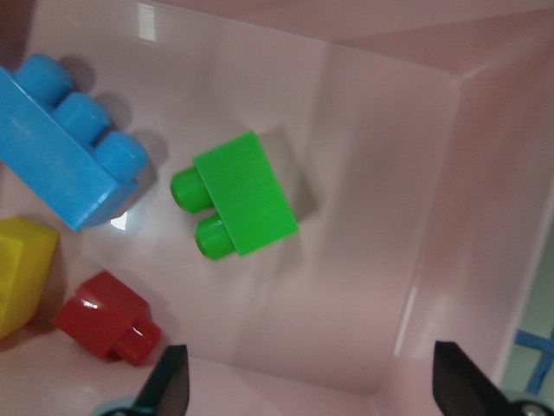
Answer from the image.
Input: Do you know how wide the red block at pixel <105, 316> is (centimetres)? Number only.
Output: 5.7
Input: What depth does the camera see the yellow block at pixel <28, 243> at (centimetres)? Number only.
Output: 22.8
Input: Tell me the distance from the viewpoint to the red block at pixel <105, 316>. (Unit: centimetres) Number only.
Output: 23.8
